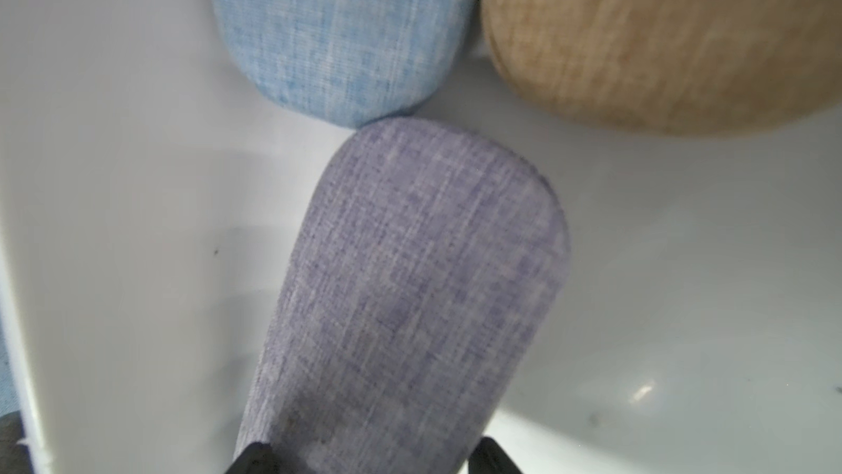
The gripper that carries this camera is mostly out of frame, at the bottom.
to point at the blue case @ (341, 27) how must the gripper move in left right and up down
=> Just 0.7 centimetres to the left and 9.4 centimetres up.
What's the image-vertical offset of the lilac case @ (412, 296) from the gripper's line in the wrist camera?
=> Jog 4.8 centimetres up.
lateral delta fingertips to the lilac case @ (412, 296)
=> Maybe 0.8 centimetres to the right.
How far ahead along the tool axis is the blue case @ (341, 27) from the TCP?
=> That'd be 1.7 centimetres.
